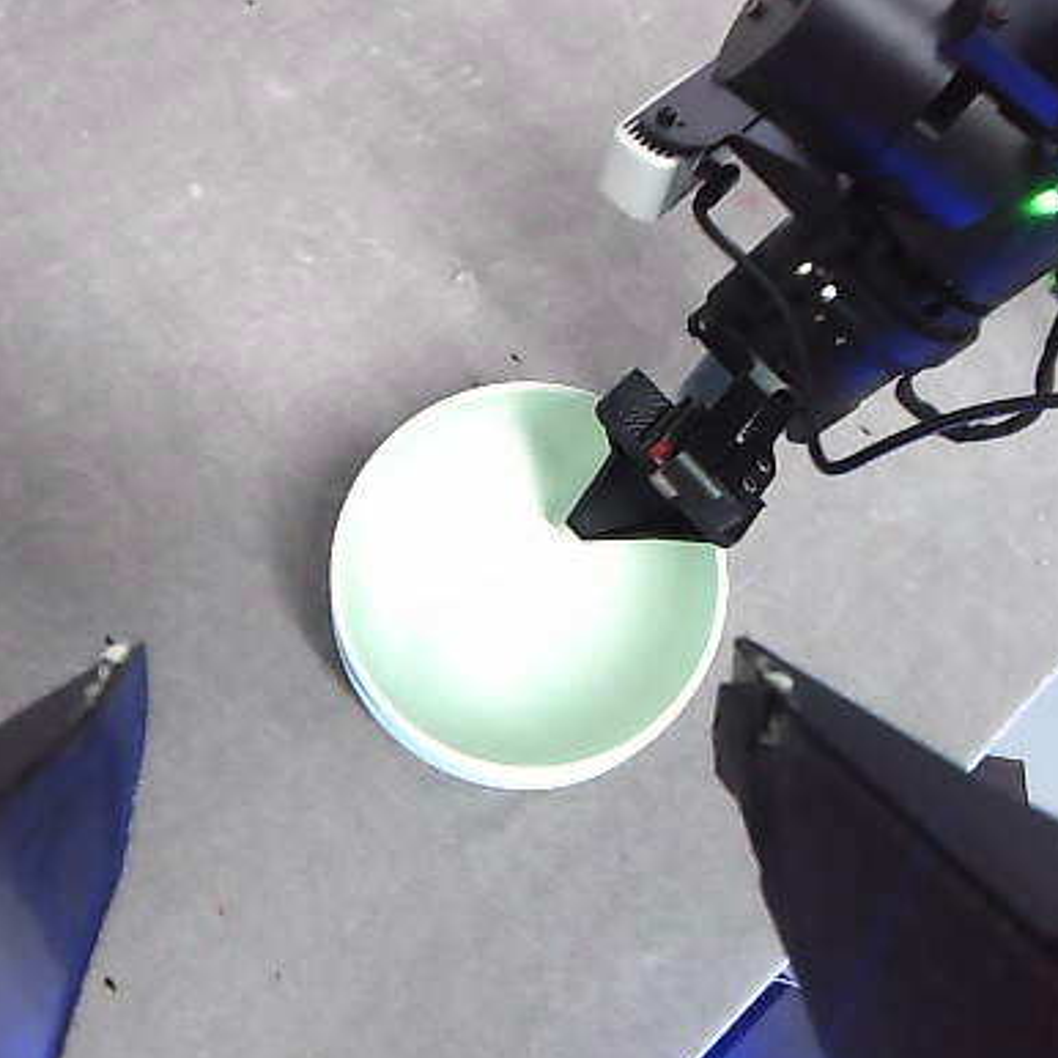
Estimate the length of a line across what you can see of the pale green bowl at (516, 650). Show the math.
Actual size ≈ 14.9 cm
Edge pixels: (387, 442), (643, 746)
Apparent size = √((643 - 387)² + (746 - 442)²) = 397 px
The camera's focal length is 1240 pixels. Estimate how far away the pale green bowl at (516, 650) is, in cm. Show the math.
Distance from the camera = focal length × actual size / apparent size = 1240 × 14.9 / 397 = 46.5 cm
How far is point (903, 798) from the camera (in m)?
0.095
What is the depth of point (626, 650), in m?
0.472
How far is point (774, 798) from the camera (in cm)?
11.5
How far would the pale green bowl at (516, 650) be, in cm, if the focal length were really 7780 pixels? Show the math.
Distance from the camera = focal length × actual size / apparent size = 7780 × 14.9 / 397 = 292.0 cm
